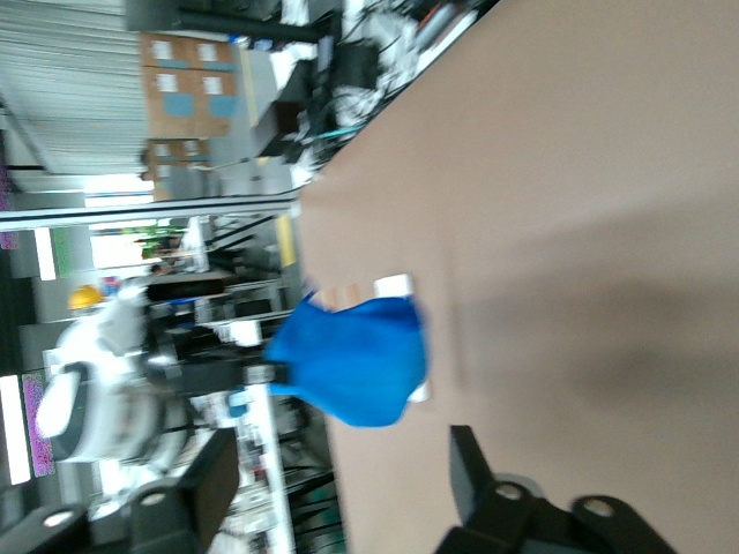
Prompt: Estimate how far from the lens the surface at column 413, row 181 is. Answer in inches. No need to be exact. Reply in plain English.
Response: The camera is separated from the surface at column 413, row 181 by 31 inches.

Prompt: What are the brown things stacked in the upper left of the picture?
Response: Cardboard boxes

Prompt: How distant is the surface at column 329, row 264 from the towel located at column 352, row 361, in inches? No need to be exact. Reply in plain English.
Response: The direct distance between the towel located at column 352, row 361 and the surface at column 329, row 264 works out to 31 inches.

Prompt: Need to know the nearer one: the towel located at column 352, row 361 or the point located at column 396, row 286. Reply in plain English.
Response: Comparing the towel located at column 352, row 361 and the point located at column 396, row 286, the smaller distance from the camera belongs to the towel.

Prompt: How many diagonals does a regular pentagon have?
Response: Five

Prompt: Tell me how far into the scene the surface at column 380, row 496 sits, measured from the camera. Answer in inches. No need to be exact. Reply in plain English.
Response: Measured from the camera, the surface at column 380, row 496 is 43 inches away.

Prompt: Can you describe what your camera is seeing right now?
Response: A sideways view of a cluttered workshop shows a white and black robot arm by a bright blue cloth-like item on a plain tan surface, with black gripper parts along the bottom edge.

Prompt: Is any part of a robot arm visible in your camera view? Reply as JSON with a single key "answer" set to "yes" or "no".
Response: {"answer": "yes"}

